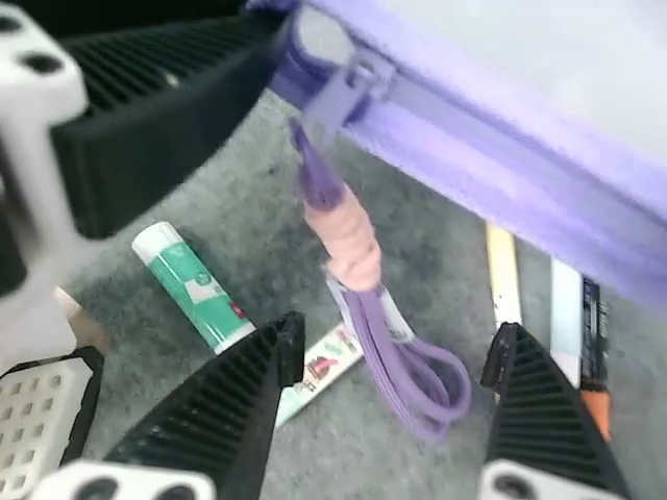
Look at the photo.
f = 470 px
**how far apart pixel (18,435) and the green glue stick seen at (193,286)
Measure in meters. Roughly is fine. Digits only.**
0.10

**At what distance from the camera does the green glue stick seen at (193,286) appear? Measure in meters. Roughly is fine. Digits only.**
0.20

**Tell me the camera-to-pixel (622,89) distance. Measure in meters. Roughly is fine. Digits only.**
0.23

